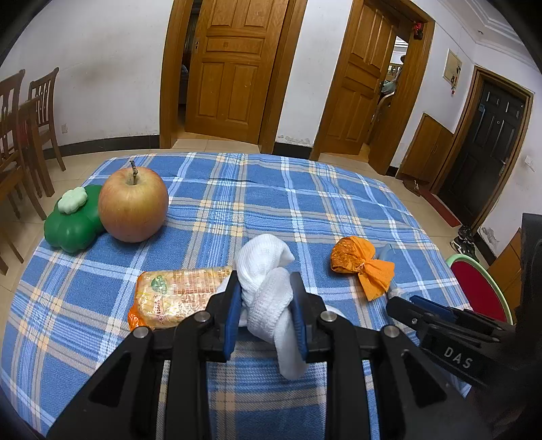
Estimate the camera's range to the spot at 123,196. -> 5.2 inches
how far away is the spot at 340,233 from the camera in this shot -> 9.2 inches
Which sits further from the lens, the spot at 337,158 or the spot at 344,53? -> The spot at 337,158
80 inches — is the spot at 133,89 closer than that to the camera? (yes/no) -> Yes
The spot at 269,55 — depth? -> 51.7 inches
